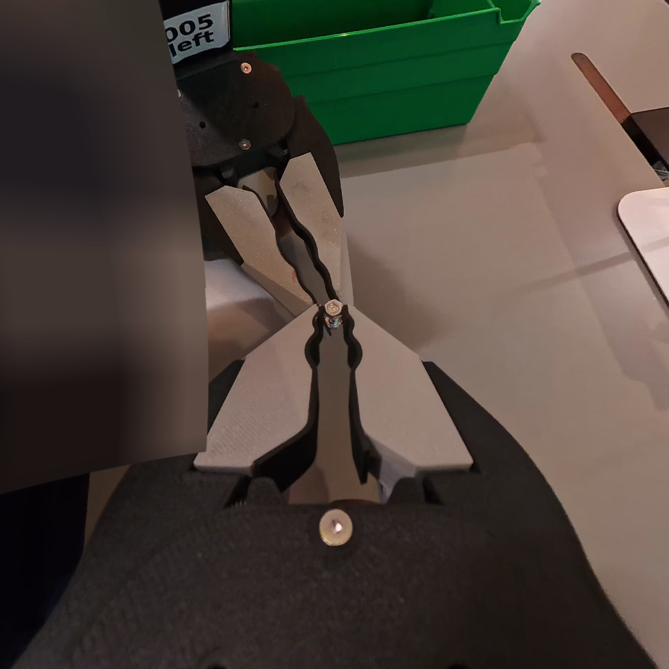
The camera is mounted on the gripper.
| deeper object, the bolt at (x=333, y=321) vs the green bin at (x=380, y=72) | The green bin. |
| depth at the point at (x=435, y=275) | 26.8 centimeters. |
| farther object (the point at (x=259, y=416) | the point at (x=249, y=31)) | The point at (x=249, y=31). |
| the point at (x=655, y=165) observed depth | 31.2 centimeters. |
